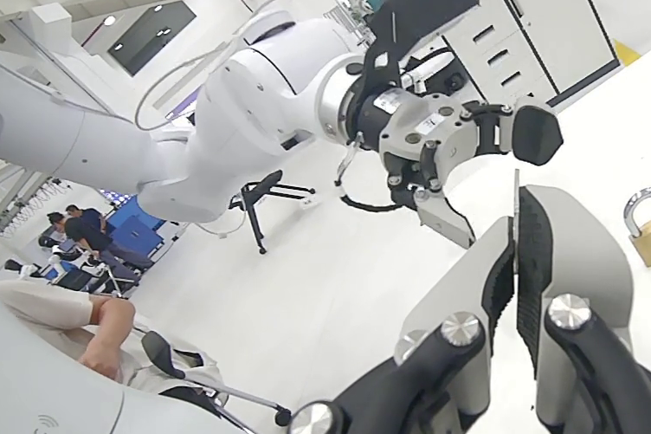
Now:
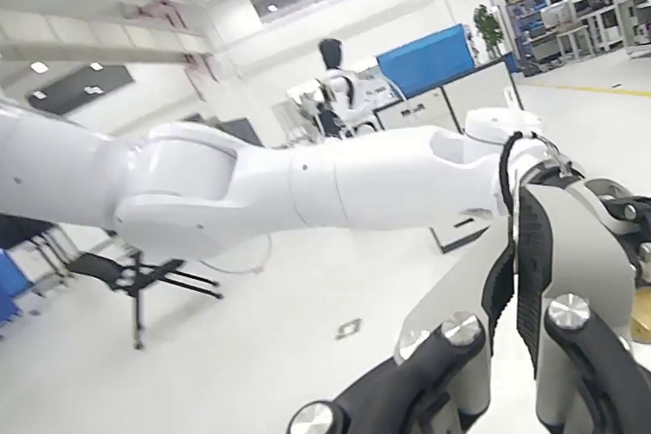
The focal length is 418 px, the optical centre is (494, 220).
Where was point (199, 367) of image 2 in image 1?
[311, 264]
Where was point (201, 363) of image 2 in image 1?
[311, 261]
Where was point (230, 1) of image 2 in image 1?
out of view
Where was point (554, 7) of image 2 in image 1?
out of view
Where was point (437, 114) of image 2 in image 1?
out of view
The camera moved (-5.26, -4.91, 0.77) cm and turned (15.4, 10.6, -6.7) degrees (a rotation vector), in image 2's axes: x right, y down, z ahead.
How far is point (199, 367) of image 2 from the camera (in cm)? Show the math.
In image 1: (311, 264)
Lens distortion: too large to triangulate
Depth ≈ 233.3 cm
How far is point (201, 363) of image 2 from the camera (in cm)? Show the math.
In image 1: (311, 261)
Lens distortion: too large to triangulate
Depth ≈ 236.2 cm
